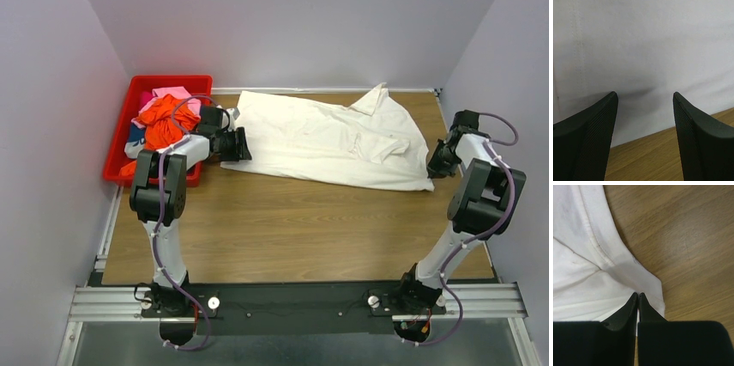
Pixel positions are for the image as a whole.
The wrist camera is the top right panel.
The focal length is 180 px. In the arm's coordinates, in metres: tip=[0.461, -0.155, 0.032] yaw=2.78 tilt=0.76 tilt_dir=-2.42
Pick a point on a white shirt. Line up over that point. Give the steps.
White shirt: pixel (664, 29)
Going straight down, the gripper lands at: (638, 91)
Offset right in the picture ≈ 0.023 m
Offset up in the picture ≈ 0.054 m
Picture right, in the arm's axes = (cos(yaw), sin(yaw)) = (cos(2.78), sin(2.78)) = (-0.935, 0.354)
Picture up, in the arm's axes = (-sin(yaw), cos(yaw)) = (-0.354, -0.935)
Move = offset right × picture right + offset up × picture up = 0.023 × (-0.935, 0.354) + 0.054 × (-0.354, -0.935) = (-0.041, -0.042) m
Target = tip + move = (0.461, -0.155) + (-0.041, -0.042) = (0.420, -0.197) m
Length of the move = √((-0.041)² + (-0.042)²) = 0.059 m
Lined up before moving (within 0.02 m)? 0.059 ≥ 0.02, so no
